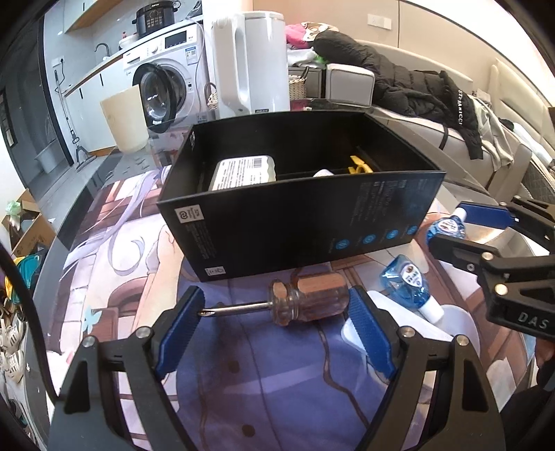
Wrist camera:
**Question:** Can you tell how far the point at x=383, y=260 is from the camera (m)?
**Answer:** 0.150 metres

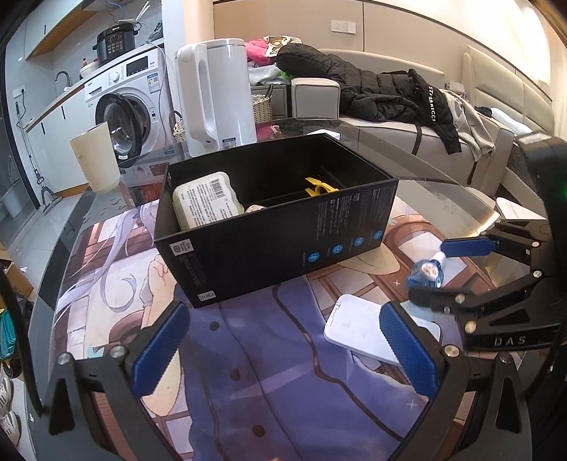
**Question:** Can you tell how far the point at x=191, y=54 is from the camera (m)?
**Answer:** 0.227 metres

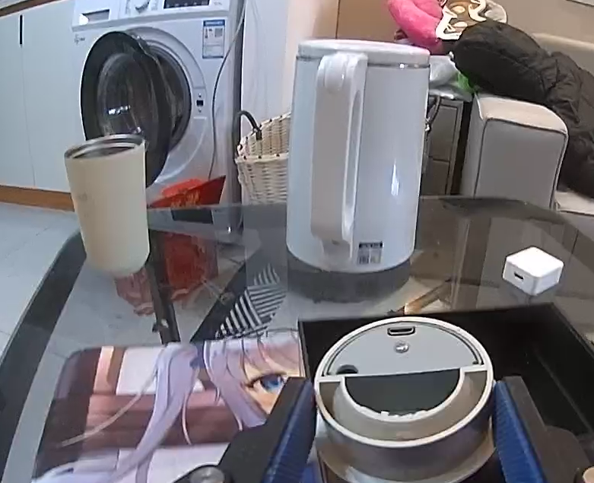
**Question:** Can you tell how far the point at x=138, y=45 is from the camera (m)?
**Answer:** 1.105 metres

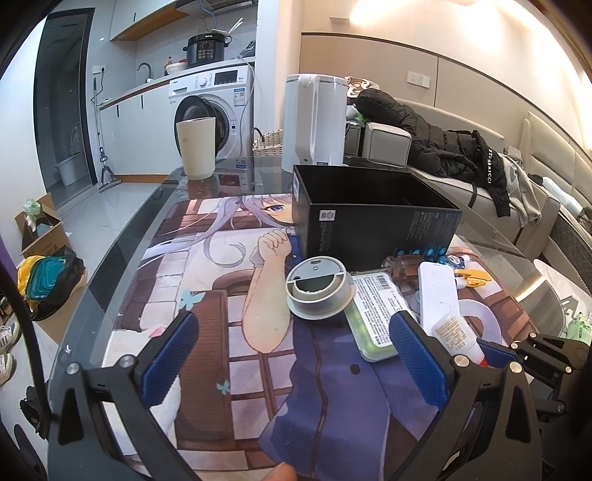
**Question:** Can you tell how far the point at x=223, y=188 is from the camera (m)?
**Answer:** 0.399 metres

